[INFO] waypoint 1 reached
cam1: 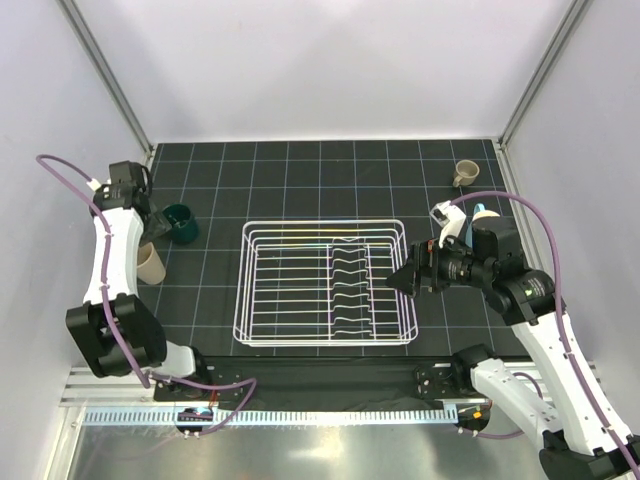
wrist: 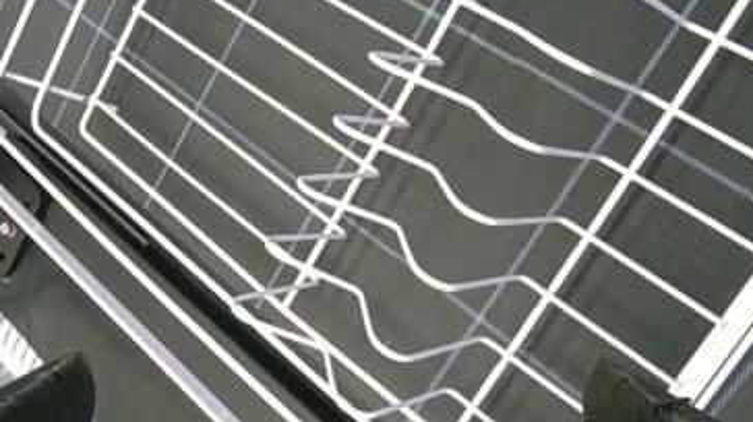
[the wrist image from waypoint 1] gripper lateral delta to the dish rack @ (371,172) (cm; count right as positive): 1.2
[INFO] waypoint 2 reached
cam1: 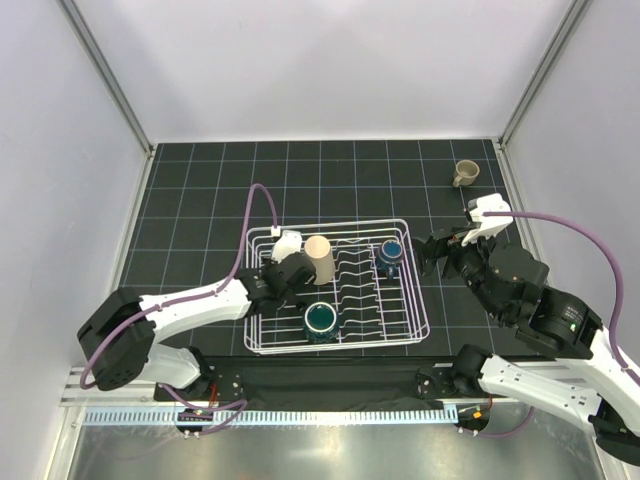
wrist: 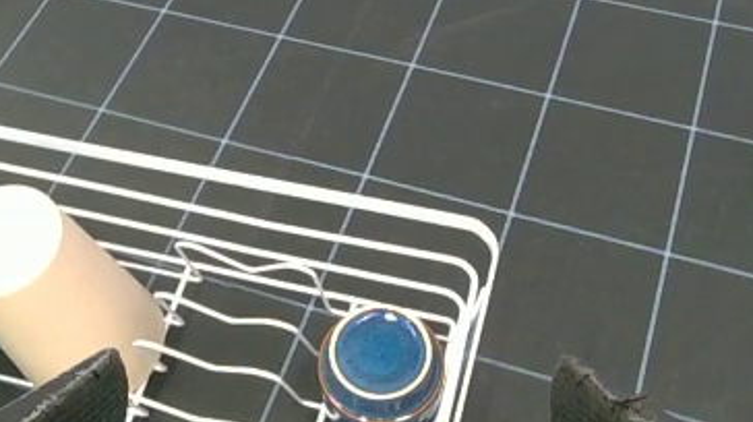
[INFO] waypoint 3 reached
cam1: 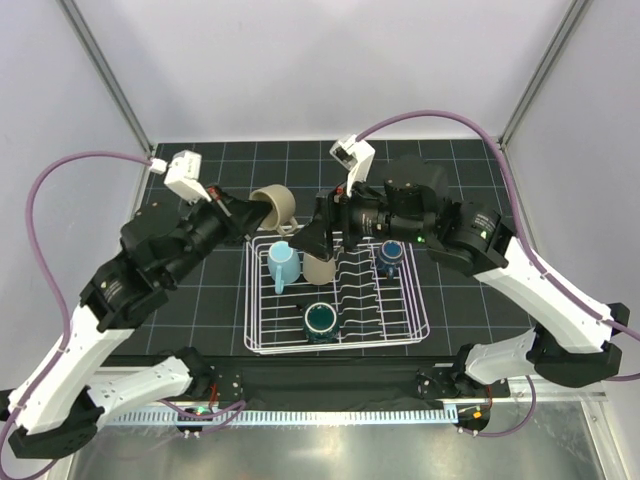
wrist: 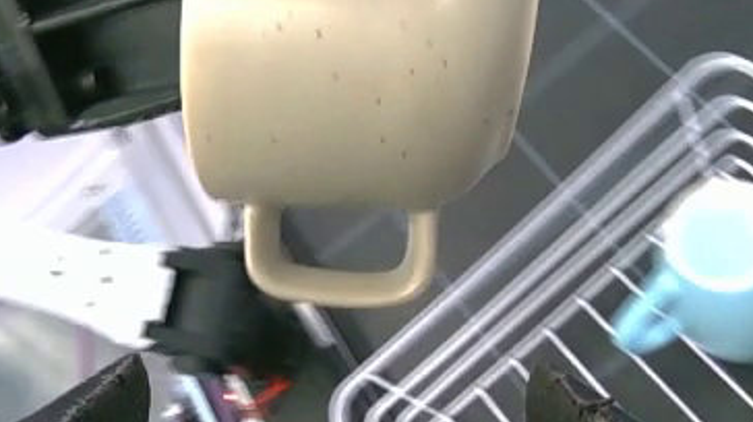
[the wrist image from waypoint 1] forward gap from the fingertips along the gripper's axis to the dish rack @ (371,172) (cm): 21.8
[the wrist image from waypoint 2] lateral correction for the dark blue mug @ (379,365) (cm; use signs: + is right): 1.6
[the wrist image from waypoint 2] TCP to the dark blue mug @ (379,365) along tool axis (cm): 13.5
